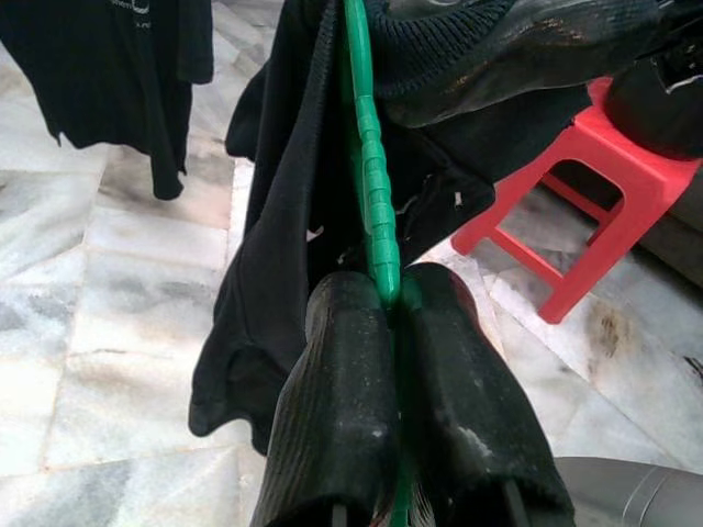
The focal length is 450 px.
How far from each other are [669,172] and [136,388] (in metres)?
1.07

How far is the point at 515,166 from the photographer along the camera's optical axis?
187 millimetres

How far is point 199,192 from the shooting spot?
3.581 feet

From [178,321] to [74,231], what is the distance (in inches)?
12.75

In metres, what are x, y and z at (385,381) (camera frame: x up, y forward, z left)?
(-0.017, 0.062, -0.004)

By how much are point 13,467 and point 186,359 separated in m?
0.30

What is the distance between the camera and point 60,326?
33.35 inches

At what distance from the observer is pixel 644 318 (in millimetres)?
1207

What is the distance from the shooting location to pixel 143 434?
77.6 cm

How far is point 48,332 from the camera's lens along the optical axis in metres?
0.84

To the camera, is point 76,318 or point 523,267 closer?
point 76,318

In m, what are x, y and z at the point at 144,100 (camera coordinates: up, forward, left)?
(0.292, 0.797, 0.386)

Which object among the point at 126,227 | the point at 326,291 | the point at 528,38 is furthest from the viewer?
the point at 126,227

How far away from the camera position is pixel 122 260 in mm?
948

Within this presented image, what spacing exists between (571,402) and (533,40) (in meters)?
1.08

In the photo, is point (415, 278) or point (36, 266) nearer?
point (415, 278)

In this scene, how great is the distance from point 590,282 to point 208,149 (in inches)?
39.66

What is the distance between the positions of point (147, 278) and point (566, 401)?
971 millimetres

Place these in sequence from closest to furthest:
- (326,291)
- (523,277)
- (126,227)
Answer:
(326,291) → (126,227) → (523,277)

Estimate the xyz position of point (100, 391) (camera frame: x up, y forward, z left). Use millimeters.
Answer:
(-238, 800, 468)

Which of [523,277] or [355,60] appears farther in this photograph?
[523,277]

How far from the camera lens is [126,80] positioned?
30.48 inches

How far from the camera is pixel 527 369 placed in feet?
3.38
